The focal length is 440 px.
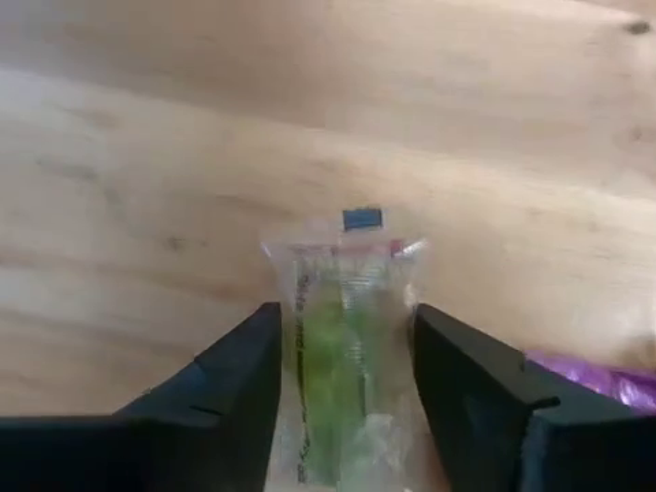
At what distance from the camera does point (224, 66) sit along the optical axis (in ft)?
0.329

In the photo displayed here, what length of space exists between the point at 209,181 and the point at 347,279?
39mm

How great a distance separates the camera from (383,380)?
105mm

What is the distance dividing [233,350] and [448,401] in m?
0.041

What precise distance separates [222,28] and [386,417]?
99 millimetres

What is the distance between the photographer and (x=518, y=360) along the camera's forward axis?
3.00 inches

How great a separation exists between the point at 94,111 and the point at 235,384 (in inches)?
2.87

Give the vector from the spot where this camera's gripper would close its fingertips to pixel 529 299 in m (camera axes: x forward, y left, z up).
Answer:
(0.004, -0.044, 0.005)

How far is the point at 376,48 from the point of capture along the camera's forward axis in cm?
10.3

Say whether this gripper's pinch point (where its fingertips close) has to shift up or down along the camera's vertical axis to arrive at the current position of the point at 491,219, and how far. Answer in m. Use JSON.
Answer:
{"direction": "up", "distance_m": 0.025}

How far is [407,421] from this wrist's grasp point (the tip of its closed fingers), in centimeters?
2.9

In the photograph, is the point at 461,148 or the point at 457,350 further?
the point at 461,148

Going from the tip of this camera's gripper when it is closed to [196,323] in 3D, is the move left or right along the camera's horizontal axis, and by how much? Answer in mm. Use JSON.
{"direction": "left", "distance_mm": 38}

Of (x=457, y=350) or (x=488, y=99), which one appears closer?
(x=457, y=350)

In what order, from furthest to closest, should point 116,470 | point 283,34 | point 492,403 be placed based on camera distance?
point 283,34 → point 492,403 → point 116,470

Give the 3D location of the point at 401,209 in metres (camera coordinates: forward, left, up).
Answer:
(0.107, -0.017, 0.009)

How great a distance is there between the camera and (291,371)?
0.106m

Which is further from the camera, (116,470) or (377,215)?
(377,215)

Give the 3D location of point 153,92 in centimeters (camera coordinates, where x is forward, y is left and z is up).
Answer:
(9.9, 4.0, 3.5)

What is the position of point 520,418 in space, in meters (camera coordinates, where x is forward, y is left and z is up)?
(0.061, -0.026, -0.024)

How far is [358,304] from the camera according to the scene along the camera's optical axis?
10.2 cm

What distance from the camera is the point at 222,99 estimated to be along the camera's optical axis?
10.1 centimetres

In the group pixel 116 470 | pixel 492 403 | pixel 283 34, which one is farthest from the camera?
pixel 283 34

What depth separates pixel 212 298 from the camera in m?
0.104

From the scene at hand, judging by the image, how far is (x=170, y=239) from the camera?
0.103 metres

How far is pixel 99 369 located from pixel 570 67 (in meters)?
0.136

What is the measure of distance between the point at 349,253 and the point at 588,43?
7.7 cm
